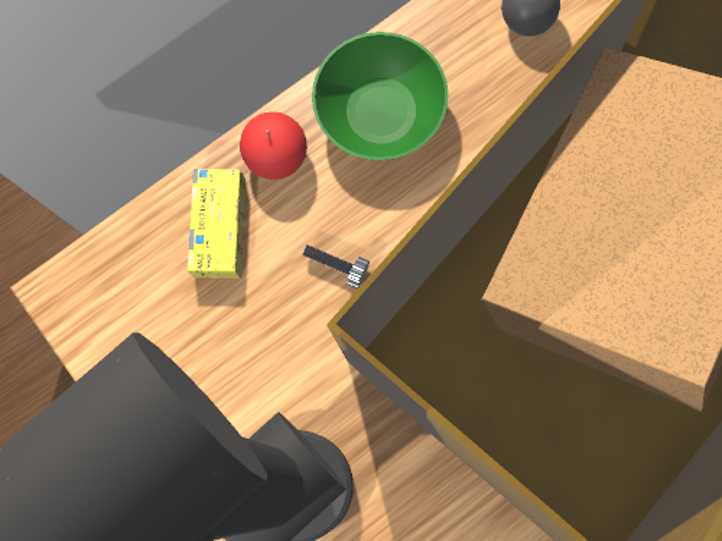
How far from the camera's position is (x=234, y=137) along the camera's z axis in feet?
3.07

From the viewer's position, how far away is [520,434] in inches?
33.62

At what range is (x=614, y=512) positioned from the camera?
0.83 metres

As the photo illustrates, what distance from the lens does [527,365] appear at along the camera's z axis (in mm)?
867

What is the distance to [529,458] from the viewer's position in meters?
0.85

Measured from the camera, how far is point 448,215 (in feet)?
2.43

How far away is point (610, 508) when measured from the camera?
0.83m

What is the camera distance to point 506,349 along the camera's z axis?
2.859 ft
